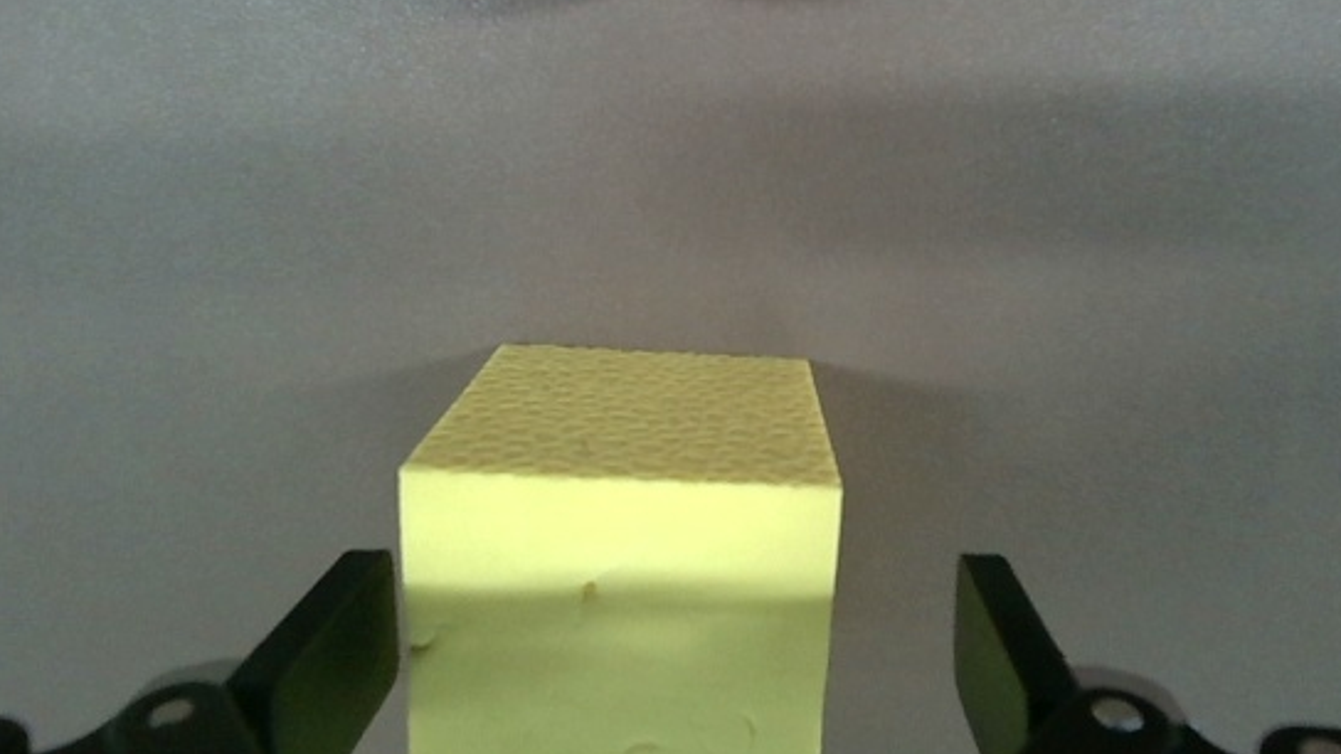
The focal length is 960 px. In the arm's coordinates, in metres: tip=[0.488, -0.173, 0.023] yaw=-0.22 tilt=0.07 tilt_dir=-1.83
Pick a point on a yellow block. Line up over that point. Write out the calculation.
Yellow block: pixel (617, 592)
Going straight down, the gripper lands at: (674, 608)
Offset right in the image ≈ -0.005 m
Offset up in the image ≈ 0.019 m
Image right, in the arm's axes = (cos(yaw), sin(yaw)) = (cos(-0.22), sin(-0.22)) = (0.976, -0.218)
Image up, in the arm's axes = (-sin(yaw), cos(yaw)) = (0.218, 0.976)
Move = offset right × image right + offset up × image up = -0.005 × (0.976, -0.218) + 0.019 × (0.218, 0.976) = (-0.001, 0.020) m
New position = tip + move = (0.488, -0.173) + (-0.001, 0.020) = (0.487, -0.153) m
Distance to move = √((-0.001)² + 0.020²) = 0.02002 m
Lined up before moving (within 0.02 m)? 0.02002 ≥ 0.02, so no
